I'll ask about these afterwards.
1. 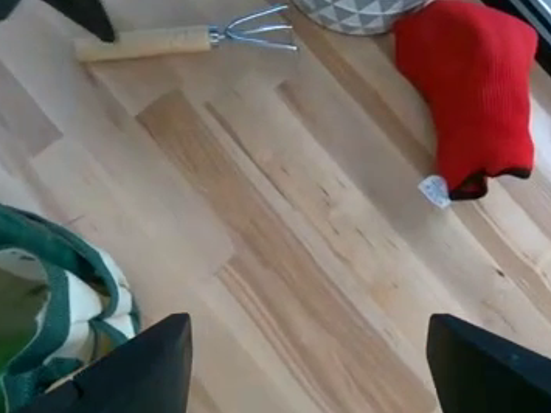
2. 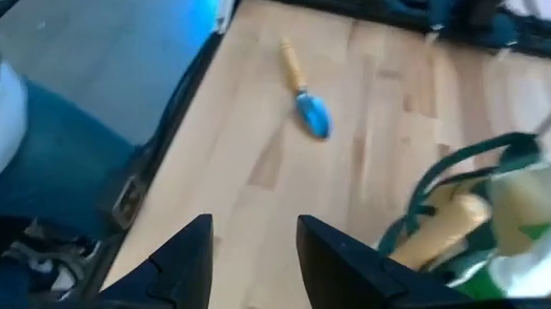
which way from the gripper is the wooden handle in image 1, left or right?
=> left
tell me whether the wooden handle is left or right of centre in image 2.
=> right
